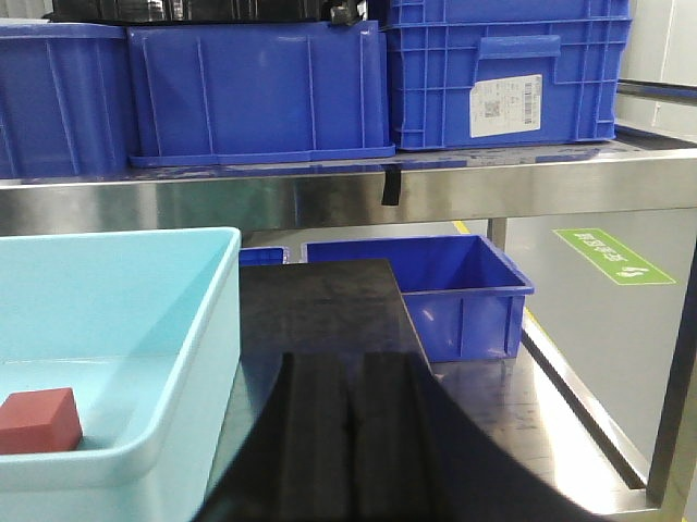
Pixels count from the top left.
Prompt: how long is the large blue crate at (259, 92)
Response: Somewhere around 0.324 meters.

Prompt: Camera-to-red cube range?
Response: 0.291 meters or so.

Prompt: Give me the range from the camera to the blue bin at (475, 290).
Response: The depth is 1.078 meters.

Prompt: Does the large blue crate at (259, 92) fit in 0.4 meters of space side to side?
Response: Yes.

